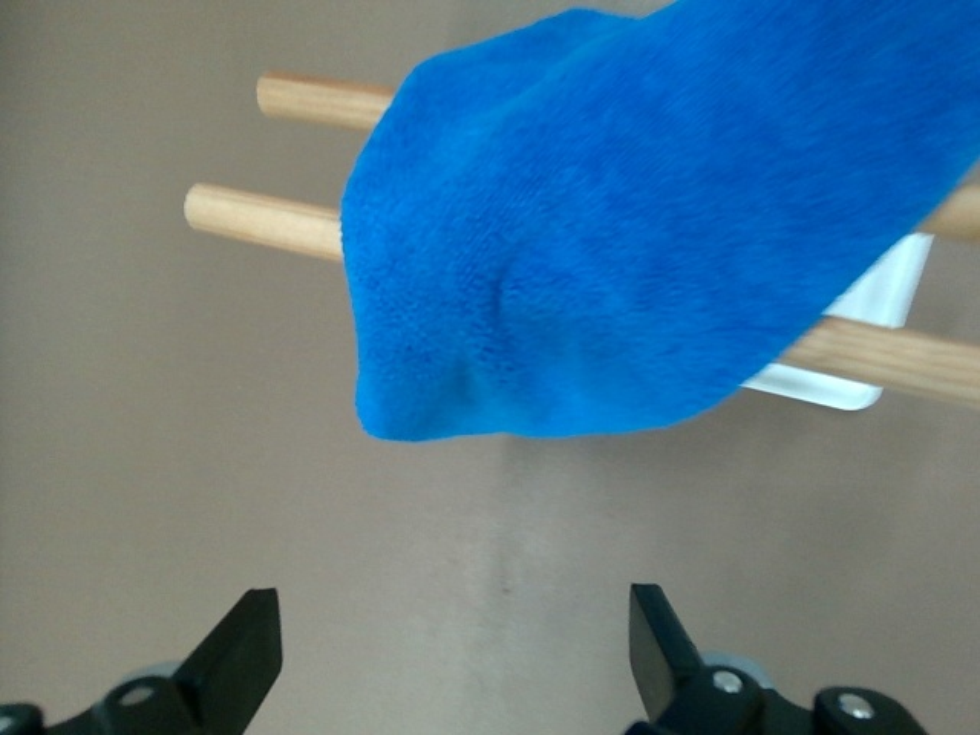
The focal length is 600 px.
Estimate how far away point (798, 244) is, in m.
0.14
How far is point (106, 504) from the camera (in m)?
0.40
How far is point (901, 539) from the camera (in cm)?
26.5
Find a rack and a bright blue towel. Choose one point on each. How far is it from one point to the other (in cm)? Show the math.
Rack: pixel (251, 216), depth: about 17.3 cm
Bright blue towel: pixel (643, 228), depth: about 14.0 cm
Offset in the image plane: about 10.7 cm
Depth offset = 17.3 - 14.0 = 3.3 cm
Straight-line distance = sqrt(offset in the image plane^2 + depth offset^2) = sqrt(10.7^2 + 3.3^2) = 11.2 cm
